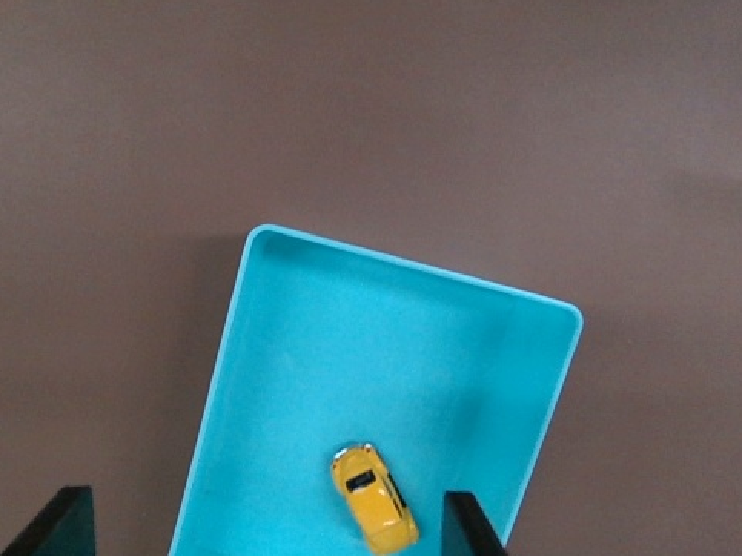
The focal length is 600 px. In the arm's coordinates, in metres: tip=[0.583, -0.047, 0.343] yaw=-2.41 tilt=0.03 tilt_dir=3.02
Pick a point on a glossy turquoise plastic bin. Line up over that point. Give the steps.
Glossy turquoise plastic bin: pixel (351, 343)
Where the gripper would land: (289, 303)
Gap right in the image ≈ 0.053 m
Gap up in the image ≈ -0.035 m
Image right, in the arm's axes = (cos(yaw), sin(yaw)) = (cos(-2.41), sin(-2.41)) = (-0.744, -0.668)
Image up, in the arm's axes = (-sin(yaw), cos(yaw)) = (0.668, -0.744)
Move = gap right * image right + gap up * image up = 0.053 * (-0.744, -0.668) + (-0.035) * (0.668, -0.744) = (-0.063, -0.009) m
New position = tip + move = (0.583, -0.047) + (-0.063, -0.009) = (0.520, -0.056) m
Length of the move = sqrt((-0.063)^2 + (-0.009)^2) = 0.064 m
Lined up already (within 0.02 m)? 0.064 >= 0.02, so no
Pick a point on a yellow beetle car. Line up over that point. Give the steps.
Yellow beetle car: pixel (361, 476)
Where the gripper would land: (289, 303)
Gap right in the image ≈ 0.059 m
Gap up in the image ≈ -0.145 m
Image right, in the arm's axes = (cos(yaw), sin(yaw)) = (cos(-2.41), sin(-2.41)) = (-0.744, -0.668)
Image up, in the arm's axes = (-sin(yaw), cos(yaw)) = (0.668, -0.744)
Move = gap right * image right + gap up * image up = 0.059 * (-0.744, -0.668) + (-0.145) * (0.668, -0.744) = (-0.141, 0.068) m
New position = tip + move = (0.583, -0.047) + (-0.141, 0.068) = (0.442, 0.021) m
Length of the move = sqrt((-0.141)^2 + 0.068^2) = 0.157 m
Lined up already (within 0.02 m)? 0.157 >= 0.02, so no
